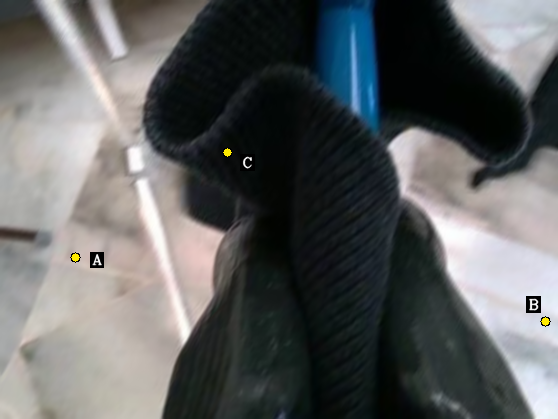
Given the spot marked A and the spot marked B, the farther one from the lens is the spot marked A.
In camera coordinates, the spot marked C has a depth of seven centimetres.
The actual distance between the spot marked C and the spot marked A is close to ninety-three centimetres.
